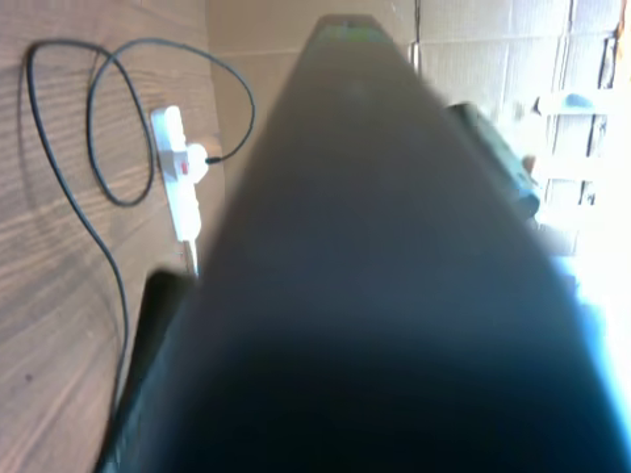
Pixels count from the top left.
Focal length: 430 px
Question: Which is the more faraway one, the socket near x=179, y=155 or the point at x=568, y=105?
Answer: the point at x=568, y=105

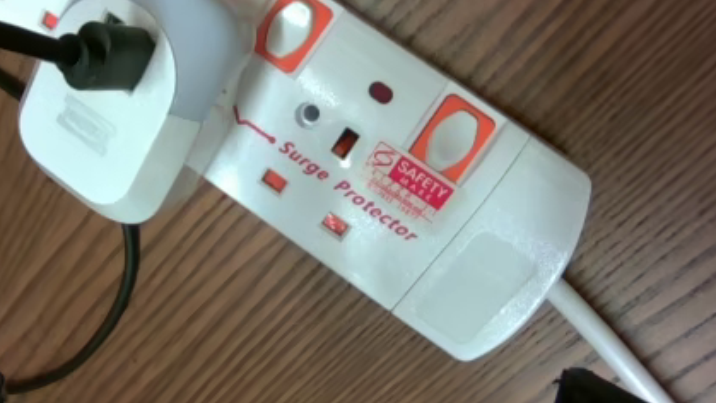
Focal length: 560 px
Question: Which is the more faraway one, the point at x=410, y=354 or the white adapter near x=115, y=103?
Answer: the point at x=410, y=354

